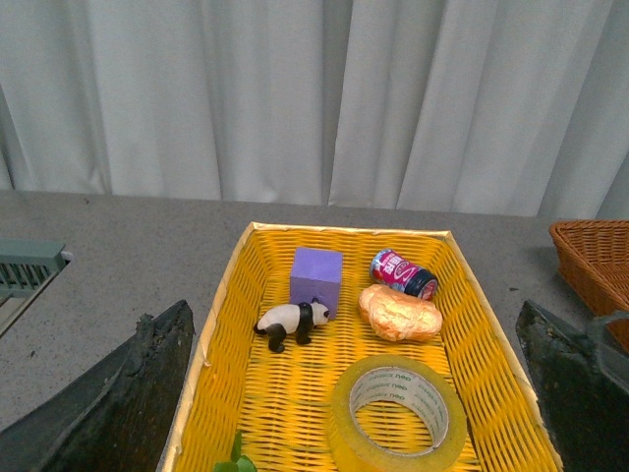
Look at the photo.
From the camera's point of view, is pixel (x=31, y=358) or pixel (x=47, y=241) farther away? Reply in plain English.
Ranking pixel (x=47, y=241) and pixel (x=31, y=358) by depth, the farther comes out as pixel (x=47, y=241).
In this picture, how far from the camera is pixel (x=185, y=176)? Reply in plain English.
The camera sees pixel (x=185, y=176) at a depth of 70.3 cm.
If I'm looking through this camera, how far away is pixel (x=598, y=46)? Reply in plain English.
The camera sees pixel (x=598, y=46) at a depth of 58.8 cm.
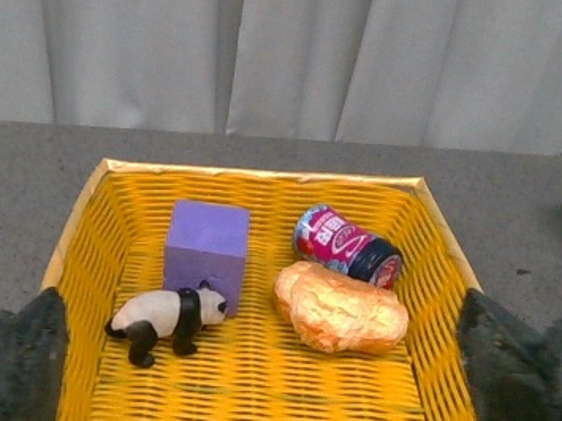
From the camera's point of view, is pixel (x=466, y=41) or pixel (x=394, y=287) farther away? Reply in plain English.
Ranking pixel (x=394, y=287) and pixel (x=466, y=41) by depth, the farther comes out as pixel (x=466, y=41).
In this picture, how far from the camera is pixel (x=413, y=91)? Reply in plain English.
The camera sees pixel (x=413, y=91) at a depth of 70.9 cm.
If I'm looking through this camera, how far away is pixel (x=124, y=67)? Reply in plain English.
The camera sees pixel (x=124, y=67) at a depth of 67.3 cm.
